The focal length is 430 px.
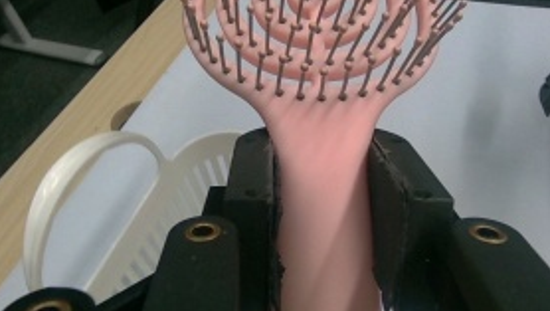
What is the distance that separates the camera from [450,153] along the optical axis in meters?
0.349

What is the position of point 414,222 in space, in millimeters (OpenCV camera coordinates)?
(24, 11, 73)

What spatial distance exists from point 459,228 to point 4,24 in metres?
1.896

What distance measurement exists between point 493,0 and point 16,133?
1.414 metres

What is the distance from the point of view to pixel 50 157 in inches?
16.34

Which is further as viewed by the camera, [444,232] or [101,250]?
[101,250]

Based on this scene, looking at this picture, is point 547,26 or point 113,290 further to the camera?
point 547,26

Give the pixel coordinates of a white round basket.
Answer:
(159, 197)

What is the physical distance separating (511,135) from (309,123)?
328 mm

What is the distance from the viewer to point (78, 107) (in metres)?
0.454

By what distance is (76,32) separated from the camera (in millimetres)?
1663

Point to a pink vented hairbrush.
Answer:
[319, 8]

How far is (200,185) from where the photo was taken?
269 millimetres

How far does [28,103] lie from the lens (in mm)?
1465

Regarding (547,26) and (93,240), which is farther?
(547,26)

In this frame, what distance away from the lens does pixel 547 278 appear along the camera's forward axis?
60 mm

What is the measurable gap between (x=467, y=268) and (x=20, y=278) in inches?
13.37

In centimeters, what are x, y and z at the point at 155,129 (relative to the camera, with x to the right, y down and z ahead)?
(-11.0, -2.4, 39.9)

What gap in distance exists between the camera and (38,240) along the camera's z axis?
161mm
